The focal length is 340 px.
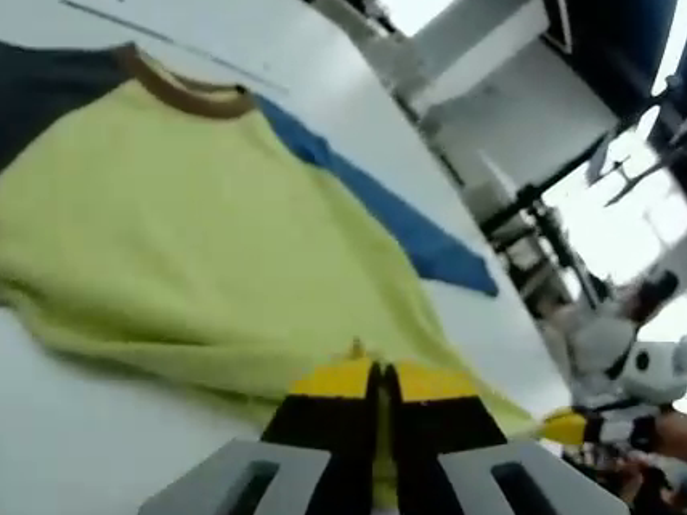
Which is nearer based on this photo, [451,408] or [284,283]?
[451,408]

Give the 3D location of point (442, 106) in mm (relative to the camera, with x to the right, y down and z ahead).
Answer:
(1244, -1917, 3916)

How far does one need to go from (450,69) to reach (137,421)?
419.1cm

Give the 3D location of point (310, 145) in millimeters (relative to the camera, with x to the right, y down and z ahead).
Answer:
(-34, -110, 325)

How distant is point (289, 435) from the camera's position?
0.07 metres

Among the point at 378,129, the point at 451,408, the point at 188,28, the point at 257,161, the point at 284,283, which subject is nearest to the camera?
the point at 451,408

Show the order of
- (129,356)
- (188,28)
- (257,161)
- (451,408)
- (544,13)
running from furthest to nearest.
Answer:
1. (544,13)
2. (188,28)
3. (257,161)
4. (129,356)
5. (451,408)

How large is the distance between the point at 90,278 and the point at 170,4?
0.35m

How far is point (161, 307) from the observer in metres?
0.12

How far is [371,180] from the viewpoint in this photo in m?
0.39

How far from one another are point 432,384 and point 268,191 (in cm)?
18.3

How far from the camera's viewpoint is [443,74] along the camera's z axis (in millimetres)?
3427

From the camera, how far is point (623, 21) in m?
1.85

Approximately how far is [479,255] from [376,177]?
9.57 inches

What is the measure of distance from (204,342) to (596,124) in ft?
15.84

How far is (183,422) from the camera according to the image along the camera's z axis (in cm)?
11.9

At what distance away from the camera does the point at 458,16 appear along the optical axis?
3.27 metres

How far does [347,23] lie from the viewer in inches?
82.49

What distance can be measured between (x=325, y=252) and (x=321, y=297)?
41mm

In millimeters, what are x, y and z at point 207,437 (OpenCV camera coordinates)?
(-58, 77, 122)

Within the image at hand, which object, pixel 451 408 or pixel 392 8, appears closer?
pixel 451 408

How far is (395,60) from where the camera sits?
7.567 ft
